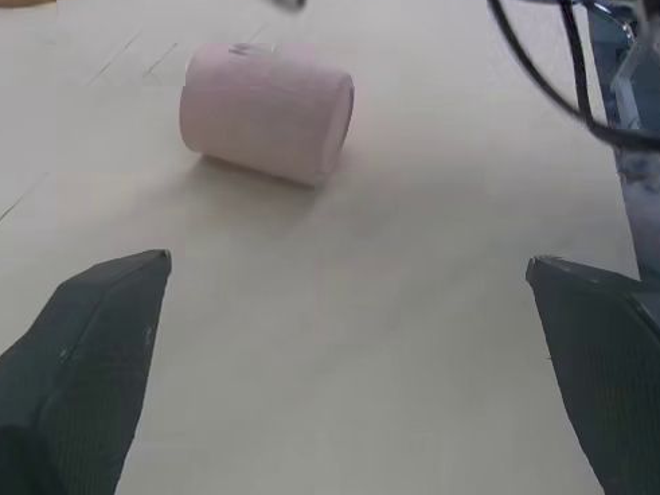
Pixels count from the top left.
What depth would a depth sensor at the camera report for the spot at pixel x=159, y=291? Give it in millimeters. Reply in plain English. The spot at pixel x=159, y=291 appears at a camera distance of 95 millimeters.
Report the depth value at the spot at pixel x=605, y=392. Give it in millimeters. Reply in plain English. The camera is separated from the spot at pixel x=605, y=392 by 77 millimeters.
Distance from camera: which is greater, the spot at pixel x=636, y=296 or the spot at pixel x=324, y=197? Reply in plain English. Between the spot at pixel x=636, y=296 and the spot at pixel x=324, y=197, the object deeper in the scene is the spot at pixel x=324, y=197.
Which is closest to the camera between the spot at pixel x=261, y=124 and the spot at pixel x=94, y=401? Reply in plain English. In the depth comparison of the spot at pixel x=261, y=124 and the spot at pixel x=94, y=401, the closer one is the spot at pixel x=94, y=401.
